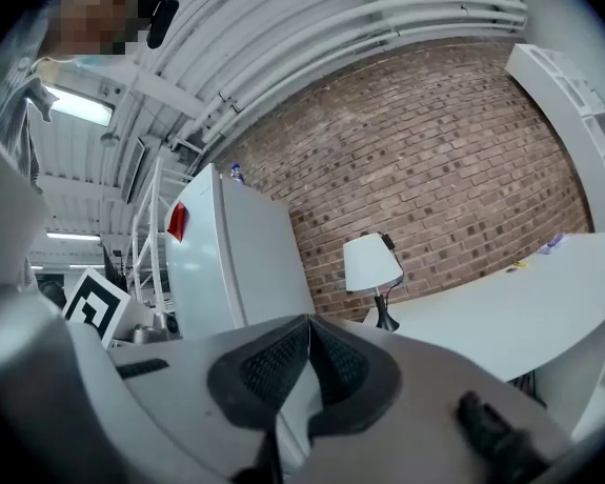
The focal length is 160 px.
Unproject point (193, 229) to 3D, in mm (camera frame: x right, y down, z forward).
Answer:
(-425, -44, 552)

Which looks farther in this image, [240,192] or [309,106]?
[309,106]

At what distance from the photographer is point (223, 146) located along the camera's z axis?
1.55 m

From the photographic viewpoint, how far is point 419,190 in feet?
2.33

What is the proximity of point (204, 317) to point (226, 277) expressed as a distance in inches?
8.21

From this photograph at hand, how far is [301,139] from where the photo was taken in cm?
106.8

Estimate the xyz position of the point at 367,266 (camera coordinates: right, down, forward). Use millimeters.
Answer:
(214, 83, 496)

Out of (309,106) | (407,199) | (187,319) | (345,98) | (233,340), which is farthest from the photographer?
(309,106)

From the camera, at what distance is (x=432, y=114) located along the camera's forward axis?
2.073 feet

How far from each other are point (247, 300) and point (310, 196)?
748 millimetres

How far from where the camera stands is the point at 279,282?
2.332 ft

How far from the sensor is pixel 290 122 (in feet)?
3.68

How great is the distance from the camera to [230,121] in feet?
3.94

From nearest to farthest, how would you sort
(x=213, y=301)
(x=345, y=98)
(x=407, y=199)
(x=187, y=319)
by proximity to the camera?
(x=213, y=301) < (x=187, y=319) < (x=407, y=199) < (x=345, y=98)

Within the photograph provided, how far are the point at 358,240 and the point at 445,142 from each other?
2.792 feet

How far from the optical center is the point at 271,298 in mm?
635

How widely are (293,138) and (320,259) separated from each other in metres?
0.94

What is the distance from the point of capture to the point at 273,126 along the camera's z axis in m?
1.21

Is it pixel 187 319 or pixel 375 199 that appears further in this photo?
pixel 375 199

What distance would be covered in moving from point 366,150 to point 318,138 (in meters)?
0.37

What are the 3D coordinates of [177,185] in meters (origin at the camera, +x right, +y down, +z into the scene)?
(-0.930, -0.405, 0.971)

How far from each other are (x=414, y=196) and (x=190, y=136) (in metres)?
2.02

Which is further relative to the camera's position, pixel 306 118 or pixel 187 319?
pixel 306 118
